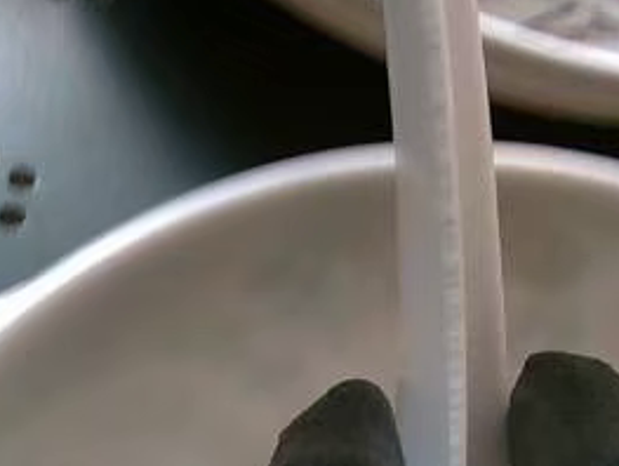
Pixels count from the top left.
Guess how far the surface at x=594, y=276 is from the lens. Roughly is fine. Reply in plain English.
Answer:
The range from the camera to the surface at x=594, y=276 is 0.13 m.
What depth would a depth sensor at the camera report for the surface at x=448, y=92? Roughly is fine. Reply in plain English.
Answer:
In this image, the depth of the surface at x=448, y=92 is roughly 0.09 m.
Depth to the surface at x=168, y=321, please. Roughly is fine. Reply in plain English.
Answer:
The camera sees the surface at x=168, y=321 at a depth of 0.12 m.
